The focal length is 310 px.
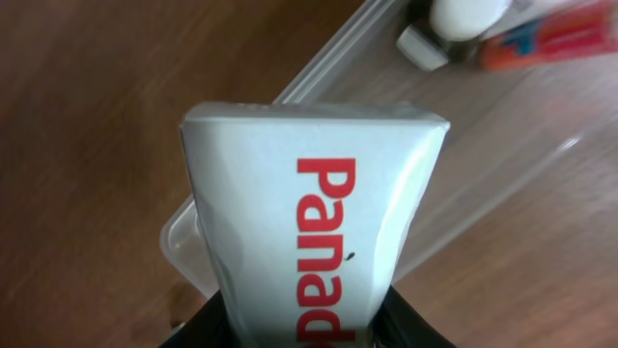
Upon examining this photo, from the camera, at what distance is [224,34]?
271mm

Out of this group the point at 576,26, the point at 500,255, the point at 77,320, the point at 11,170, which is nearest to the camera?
the point at 576,26

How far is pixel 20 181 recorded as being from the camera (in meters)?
0.336

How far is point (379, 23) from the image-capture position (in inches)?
9.88

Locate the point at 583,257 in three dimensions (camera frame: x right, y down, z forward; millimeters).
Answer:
(248, 75, 281)

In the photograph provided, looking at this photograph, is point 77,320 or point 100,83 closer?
point 100,83

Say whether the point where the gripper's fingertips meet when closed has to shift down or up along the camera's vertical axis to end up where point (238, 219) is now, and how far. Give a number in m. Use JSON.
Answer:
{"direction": "up", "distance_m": 0.025}

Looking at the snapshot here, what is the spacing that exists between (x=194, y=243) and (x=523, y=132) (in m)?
0.280

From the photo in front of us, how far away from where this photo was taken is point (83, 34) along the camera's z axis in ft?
0.942

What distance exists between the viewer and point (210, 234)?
6.3 centimetres

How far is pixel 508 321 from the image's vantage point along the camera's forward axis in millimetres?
306

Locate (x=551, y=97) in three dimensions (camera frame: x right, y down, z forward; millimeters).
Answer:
(196, -63, 251)

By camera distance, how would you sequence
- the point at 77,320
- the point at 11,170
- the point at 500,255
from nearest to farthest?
the point at 500,255, the point at 11,170, the point at 77,320

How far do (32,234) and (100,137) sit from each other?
15.5cm

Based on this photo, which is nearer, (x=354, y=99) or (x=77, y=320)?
(x=354, y=99)

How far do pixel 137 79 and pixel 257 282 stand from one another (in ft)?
0.967

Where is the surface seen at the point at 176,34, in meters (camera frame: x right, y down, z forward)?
(-0.119, -0.125, 0.277)

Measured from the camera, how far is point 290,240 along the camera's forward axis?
0.062 metres

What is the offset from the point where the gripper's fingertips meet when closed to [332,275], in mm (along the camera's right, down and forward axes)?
(6, -13, -31)

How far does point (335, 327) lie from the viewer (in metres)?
0.068

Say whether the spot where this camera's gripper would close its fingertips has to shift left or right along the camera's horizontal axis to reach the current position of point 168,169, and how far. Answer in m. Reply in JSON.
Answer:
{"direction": "left", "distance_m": 0.140}

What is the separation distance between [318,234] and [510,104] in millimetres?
264

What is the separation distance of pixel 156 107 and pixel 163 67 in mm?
38

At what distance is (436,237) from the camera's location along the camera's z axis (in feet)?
0.963

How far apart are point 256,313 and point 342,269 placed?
0.068ft

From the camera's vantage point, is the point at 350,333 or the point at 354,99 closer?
the point at 350,333

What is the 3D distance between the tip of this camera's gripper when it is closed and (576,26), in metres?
0.175
